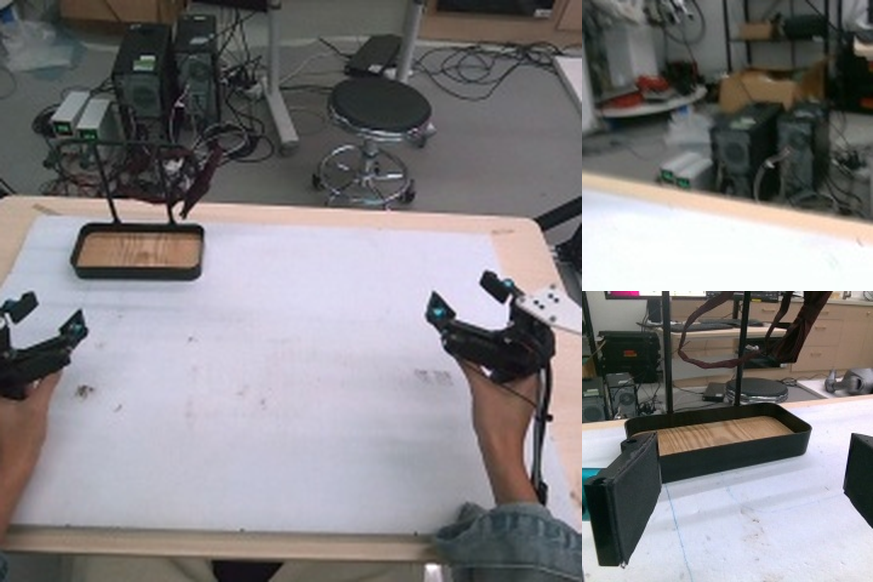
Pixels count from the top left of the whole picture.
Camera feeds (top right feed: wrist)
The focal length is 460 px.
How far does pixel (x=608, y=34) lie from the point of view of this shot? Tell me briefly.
Roughly 10.6 feet from the viewpoint.
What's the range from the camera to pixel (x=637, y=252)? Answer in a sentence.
It's roughly 1.3 feet from the lens.
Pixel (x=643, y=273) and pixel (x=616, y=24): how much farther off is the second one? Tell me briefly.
Around 8.8 feet, I think.
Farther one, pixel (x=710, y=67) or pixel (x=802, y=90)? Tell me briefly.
Pixel (x=710, y=67), by depth.
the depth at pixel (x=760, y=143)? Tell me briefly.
Close to 5.8 feet.
